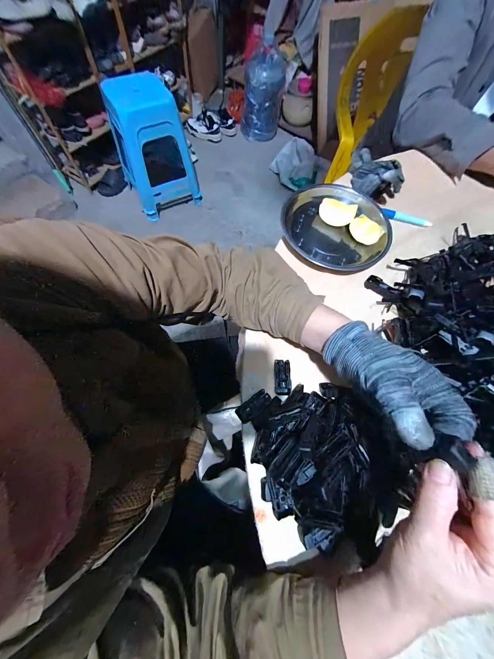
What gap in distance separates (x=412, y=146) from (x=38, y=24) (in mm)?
1606

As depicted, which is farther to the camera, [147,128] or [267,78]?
[267,78]

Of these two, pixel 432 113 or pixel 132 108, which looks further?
pixel 132 108

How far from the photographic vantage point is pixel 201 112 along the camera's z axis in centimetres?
186.1

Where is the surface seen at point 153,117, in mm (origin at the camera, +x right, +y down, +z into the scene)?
(-441, -1001, 1099)

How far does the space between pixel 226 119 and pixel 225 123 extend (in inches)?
3.68

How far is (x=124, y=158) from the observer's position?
1319 millimetres

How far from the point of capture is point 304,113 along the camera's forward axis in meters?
1.976

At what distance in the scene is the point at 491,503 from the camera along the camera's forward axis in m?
0.145

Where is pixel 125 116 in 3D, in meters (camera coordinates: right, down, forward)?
(-0.590, -1.031, 1.128)

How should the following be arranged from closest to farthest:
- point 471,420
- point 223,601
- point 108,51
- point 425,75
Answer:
1. point 471,420
2. point 223,601
3. point 425,75
4. point 108,51

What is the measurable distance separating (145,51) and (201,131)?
20.04 inches

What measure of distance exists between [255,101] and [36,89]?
129.8 centimetres

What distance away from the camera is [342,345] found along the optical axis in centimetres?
22.8

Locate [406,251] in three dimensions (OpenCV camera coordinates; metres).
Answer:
(0.287, -0.141, 0.418)

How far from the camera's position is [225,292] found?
0.969 ft

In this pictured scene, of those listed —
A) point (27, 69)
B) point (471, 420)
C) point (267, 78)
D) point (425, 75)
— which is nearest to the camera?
point (471, 420)

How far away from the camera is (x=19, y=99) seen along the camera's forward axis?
118.7 cm

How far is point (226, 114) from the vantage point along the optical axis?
196.4cm

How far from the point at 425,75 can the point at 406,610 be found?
878 millimetres

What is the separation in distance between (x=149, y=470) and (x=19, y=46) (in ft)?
5.952

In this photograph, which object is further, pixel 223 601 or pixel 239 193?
pixel 239 193

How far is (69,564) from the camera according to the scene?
0.577 feet
